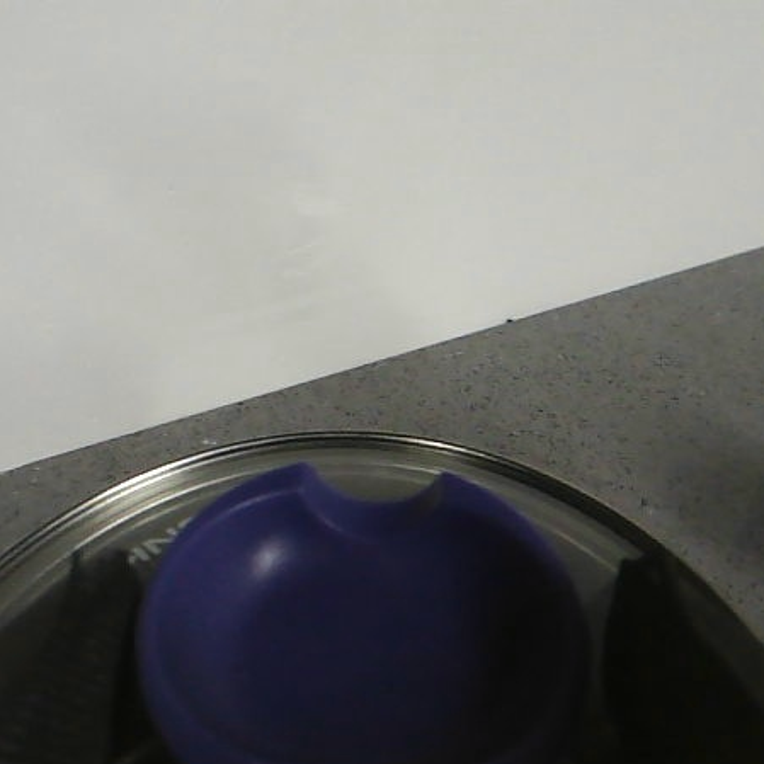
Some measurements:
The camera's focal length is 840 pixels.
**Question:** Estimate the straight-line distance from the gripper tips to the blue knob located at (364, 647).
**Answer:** 1.1 centimeters.

